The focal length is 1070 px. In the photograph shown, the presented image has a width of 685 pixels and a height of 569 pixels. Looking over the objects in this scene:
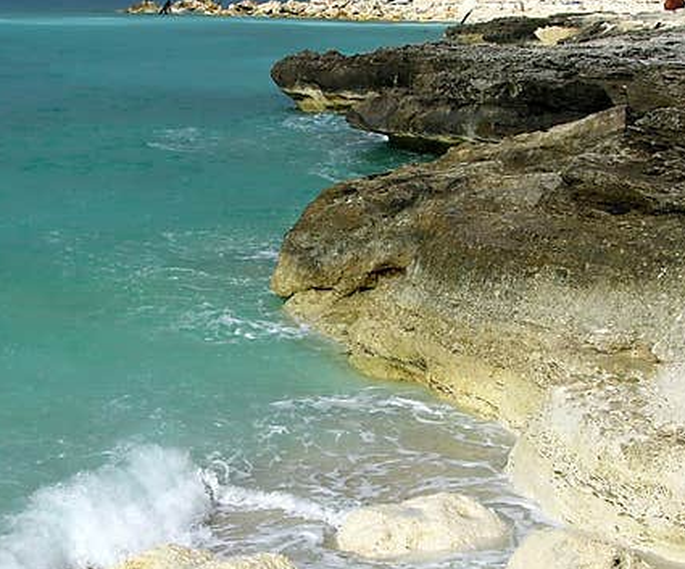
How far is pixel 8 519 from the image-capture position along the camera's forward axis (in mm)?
6781

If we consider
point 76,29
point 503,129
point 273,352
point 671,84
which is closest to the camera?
point 273,352

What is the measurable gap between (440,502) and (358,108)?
59.9 feet

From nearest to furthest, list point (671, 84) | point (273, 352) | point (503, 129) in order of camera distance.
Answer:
point (273, 352), point (671, 84), point (503, 129)

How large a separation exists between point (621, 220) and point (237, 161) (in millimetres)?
13623

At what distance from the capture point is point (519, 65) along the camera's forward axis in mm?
20716

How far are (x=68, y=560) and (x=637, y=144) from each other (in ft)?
19.5

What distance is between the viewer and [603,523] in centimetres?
669

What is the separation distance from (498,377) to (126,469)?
3074mm

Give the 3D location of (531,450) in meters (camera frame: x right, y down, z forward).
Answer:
(1.30, 1.15, 7.43)

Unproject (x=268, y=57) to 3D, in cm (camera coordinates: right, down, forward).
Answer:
(-324, -980, 4734)

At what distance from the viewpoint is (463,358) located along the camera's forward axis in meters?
9.00

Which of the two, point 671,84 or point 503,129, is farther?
point 503,129

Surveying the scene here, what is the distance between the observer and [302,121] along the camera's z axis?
27930 mm

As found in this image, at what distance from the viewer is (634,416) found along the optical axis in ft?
23.1

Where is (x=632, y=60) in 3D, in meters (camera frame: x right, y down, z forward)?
(5.21, -4.01, 19.89)

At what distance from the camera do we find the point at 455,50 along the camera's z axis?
24117mm

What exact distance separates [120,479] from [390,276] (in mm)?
4099

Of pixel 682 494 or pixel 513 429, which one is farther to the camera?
pixel 513 429

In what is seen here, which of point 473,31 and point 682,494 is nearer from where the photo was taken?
point 682,494

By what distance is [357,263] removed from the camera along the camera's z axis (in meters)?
10.9

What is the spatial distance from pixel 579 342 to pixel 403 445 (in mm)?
1554

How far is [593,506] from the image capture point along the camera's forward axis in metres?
6.77
